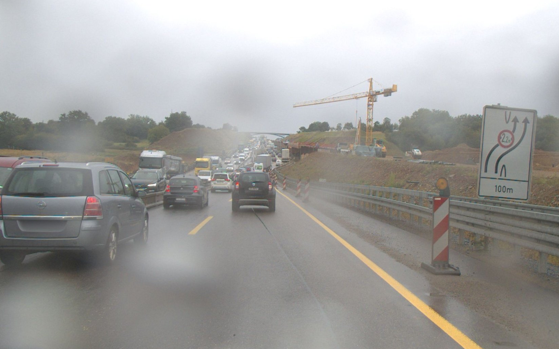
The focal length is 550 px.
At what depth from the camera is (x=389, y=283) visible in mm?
9018

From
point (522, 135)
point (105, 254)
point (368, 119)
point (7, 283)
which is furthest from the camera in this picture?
point (522, 135)

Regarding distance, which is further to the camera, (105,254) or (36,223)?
(105,254)

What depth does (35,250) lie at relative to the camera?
24.9 ft

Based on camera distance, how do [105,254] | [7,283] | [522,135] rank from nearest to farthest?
[7,283] → [105,254] → [522,135]

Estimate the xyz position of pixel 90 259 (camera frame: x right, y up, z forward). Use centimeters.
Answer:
(-269, -115, 780)

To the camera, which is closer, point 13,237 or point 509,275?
point 13,237

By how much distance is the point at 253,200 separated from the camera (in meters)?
21.7

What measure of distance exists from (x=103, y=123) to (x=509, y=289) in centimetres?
670

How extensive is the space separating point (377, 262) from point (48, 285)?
16.9 ft

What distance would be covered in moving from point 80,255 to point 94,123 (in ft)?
5.85

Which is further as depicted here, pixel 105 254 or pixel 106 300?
pixel 105 254

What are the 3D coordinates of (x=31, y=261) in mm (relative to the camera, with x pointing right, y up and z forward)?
(-3413, -1140, 7541)

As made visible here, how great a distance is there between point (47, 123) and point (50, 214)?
122 cm

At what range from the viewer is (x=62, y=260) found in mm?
7654

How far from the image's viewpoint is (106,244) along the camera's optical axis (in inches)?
330

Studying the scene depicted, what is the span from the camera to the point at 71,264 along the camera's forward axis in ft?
25.0

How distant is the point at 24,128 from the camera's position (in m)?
7.66

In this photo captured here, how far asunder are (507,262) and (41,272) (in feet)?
26.7

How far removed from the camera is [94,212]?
310 inches

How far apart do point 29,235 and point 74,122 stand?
162cm

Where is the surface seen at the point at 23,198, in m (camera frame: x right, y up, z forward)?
(-3.57, -0.33, 7.65)

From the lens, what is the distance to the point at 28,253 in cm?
757
